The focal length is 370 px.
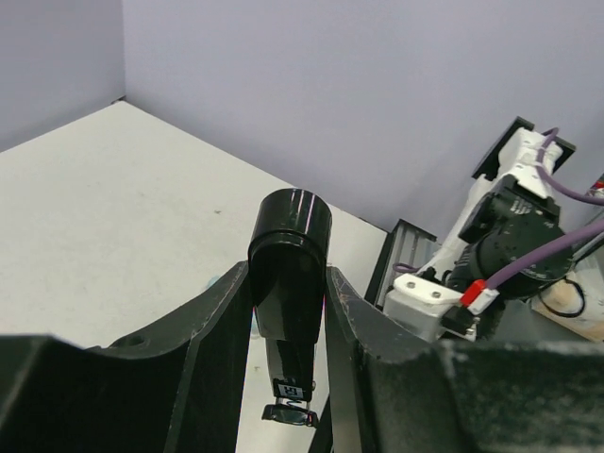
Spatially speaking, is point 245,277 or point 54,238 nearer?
point 245,277

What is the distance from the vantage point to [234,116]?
838mm

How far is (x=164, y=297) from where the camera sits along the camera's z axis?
1.820ft

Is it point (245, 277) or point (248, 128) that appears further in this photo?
point (248, 128)

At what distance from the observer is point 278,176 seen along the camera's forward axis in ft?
2.916

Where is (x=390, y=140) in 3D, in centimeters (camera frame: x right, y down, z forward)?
(18.1, -18.1, 74.2)

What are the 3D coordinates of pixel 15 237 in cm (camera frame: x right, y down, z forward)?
(-42.9, 1.0, 55.3)

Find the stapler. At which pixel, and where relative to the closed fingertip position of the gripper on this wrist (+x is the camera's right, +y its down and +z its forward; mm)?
(289, 241), offset (1, -14, -25)

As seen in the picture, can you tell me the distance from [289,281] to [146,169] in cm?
70.5

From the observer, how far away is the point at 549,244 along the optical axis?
260 mm

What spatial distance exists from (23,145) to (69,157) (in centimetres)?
8.3

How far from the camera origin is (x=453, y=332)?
0.258 meters

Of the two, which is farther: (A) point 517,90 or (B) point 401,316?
(A) point 517,90

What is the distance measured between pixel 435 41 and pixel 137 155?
23.76 inches

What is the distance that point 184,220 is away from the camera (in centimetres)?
67.4

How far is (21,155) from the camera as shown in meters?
0.670

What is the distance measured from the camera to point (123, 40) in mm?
822

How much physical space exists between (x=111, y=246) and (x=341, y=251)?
1.343 feet
